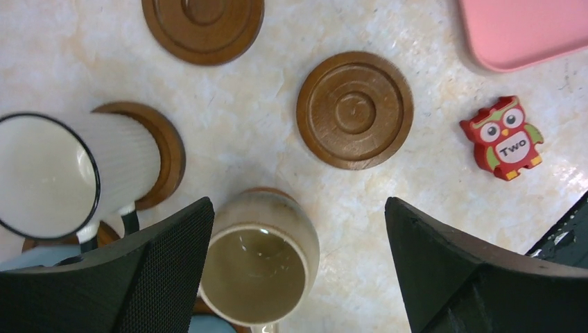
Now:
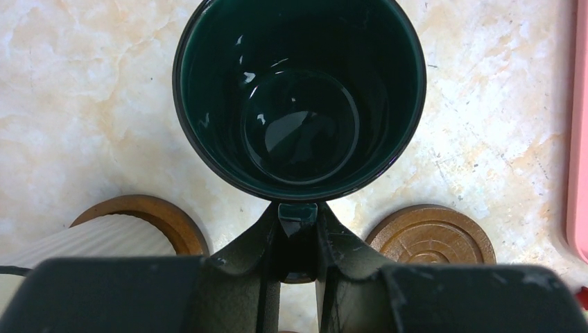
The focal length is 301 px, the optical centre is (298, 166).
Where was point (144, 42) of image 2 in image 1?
out of view
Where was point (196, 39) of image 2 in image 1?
moved
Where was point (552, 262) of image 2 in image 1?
[466, 81]
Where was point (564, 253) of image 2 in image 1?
[477, 70]
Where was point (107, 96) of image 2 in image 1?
[74, 31]
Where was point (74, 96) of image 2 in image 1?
[51, 37]
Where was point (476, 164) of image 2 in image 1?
[375, 10]
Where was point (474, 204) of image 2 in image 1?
[383, 45]
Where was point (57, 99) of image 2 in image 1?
[40, 43]
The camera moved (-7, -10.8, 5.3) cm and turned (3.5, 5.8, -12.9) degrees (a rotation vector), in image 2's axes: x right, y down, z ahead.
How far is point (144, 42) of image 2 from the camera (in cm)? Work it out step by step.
Match in image 1: out of view, so can't triangulate
Depth ≈ 21.4 cm
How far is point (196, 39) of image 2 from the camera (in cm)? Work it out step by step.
Match in image 1: it moved, so can't triangulate
Depth ≈ 10.7 cm
